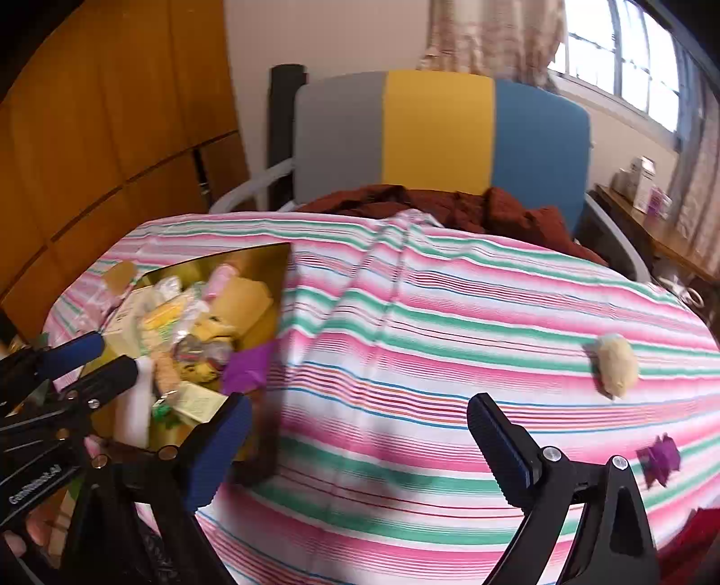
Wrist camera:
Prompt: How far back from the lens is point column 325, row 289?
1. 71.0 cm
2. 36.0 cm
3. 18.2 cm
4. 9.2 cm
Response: 2. 36.0 cm

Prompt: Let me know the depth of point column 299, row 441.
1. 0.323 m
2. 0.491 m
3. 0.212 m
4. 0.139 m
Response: 3. 0.212 m

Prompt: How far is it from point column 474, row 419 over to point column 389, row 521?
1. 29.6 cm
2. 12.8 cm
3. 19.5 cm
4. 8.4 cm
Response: 2. 12.8 cm

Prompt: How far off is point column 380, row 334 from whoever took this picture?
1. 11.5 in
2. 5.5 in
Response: 1. 11.5 in

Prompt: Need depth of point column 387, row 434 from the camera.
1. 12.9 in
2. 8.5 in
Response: 2. 8.5 in

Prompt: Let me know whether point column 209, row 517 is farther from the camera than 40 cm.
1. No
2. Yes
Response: 1. No

